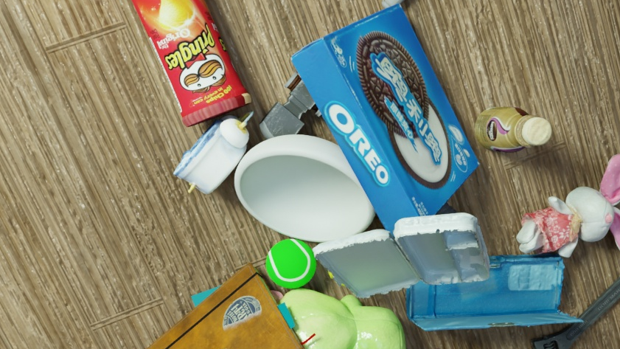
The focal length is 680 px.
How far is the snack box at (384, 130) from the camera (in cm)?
82.4
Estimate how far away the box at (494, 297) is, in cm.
93.9
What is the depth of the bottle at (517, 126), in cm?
86.6
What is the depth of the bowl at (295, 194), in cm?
84.8
